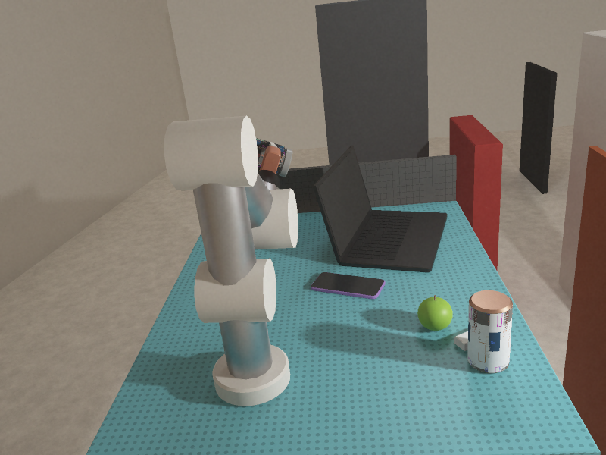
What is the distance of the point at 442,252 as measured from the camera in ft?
4.208

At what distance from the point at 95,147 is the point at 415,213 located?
357.9cm

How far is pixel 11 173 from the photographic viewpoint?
3544 mm

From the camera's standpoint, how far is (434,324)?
982mm

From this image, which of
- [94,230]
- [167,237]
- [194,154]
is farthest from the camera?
[94,230]

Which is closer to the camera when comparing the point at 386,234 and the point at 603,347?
the point at 386,234

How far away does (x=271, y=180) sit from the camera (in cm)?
97.8

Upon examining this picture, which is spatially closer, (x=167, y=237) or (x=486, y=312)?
(x=486, y=312)

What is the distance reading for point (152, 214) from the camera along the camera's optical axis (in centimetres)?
438.8

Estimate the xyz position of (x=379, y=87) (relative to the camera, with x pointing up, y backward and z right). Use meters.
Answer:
(0.692, -2.701, 0.381)

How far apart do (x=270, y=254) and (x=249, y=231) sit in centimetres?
56.6

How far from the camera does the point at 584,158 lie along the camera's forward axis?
7.938ft

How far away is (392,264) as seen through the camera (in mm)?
1232

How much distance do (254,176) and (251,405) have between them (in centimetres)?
36.8

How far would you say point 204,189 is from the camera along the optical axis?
757 mm

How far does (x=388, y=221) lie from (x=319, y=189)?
0.305m

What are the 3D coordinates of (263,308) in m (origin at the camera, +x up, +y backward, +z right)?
(-0.120, -0.810, -0.059)
